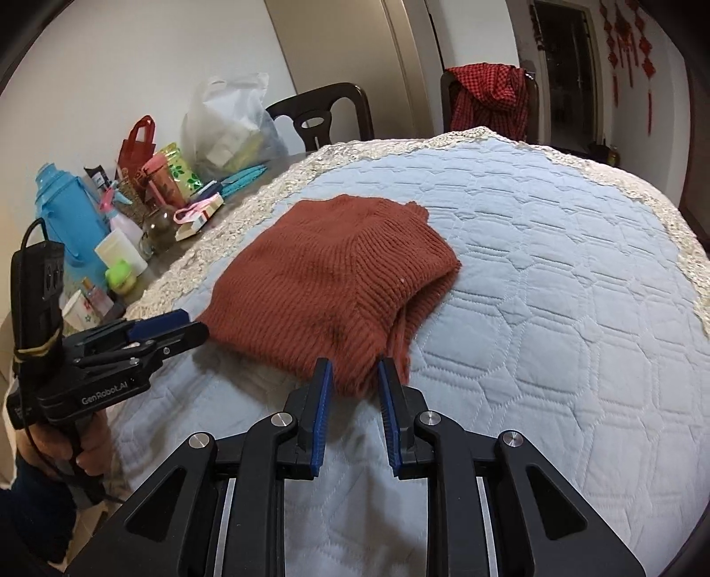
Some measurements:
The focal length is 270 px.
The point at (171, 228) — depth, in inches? 18.2
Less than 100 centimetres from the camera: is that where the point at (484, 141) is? Yep
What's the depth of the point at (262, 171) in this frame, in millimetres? 647
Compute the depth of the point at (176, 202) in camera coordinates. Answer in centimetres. 62.0
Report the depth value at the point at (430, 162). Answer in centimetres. 38.2
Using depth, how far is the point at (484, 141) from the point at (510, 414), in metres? 0.471
